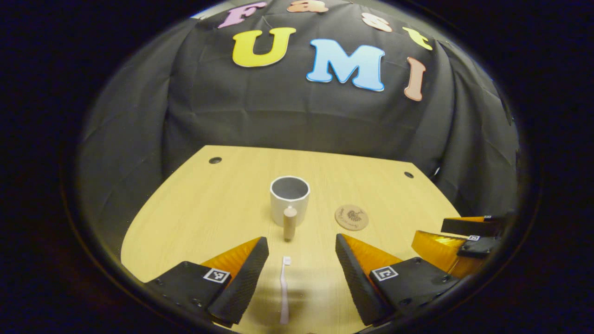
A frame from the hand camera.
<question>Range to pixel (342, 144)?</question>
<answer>It's roughly 734 mm from the lens.</answer>
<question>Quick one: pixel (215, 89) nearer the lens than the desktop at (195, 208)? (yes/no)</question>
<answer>no</answer>
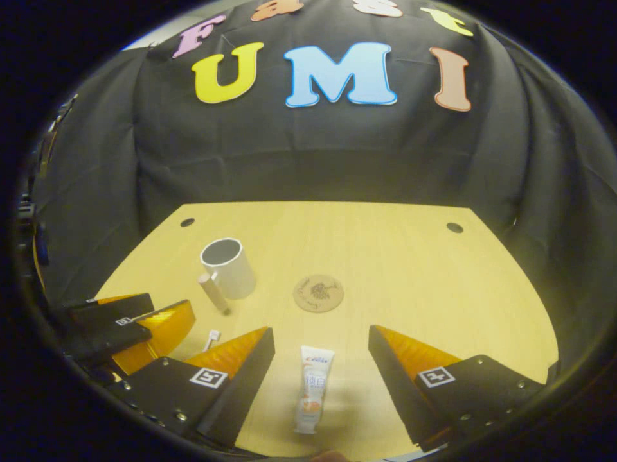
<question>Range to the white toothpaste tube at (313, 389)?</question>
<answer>It's roughly 165 mm from the lens.</answer>
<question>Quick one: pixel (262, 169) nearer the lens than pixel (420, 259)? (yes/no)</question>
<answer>no</answer>
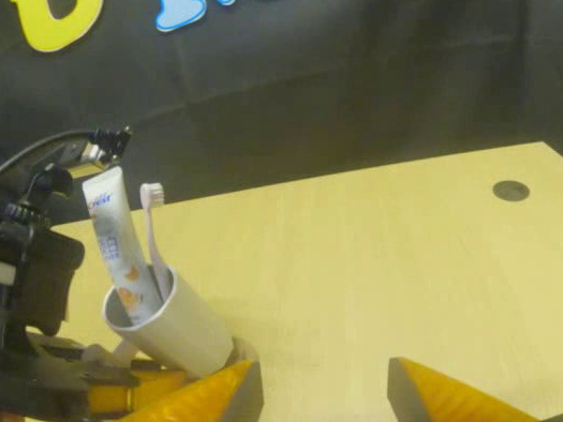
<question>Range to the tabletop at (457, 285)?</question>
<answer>It's roughly 304 mm from the lens.</answer>
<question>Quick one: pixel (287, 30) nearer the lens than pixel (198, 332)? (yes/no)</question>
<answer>no</answer>
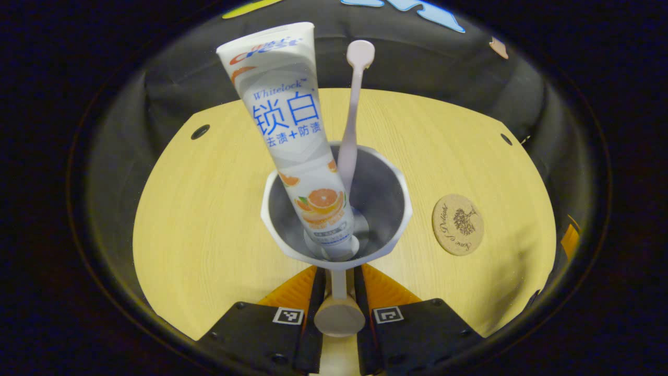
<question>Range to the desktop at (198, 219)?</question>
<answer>It's roughly 182 mm from the lens.</answer>
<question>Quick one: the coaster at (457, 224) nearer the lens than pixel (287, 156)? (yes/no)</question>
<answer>no</answer>
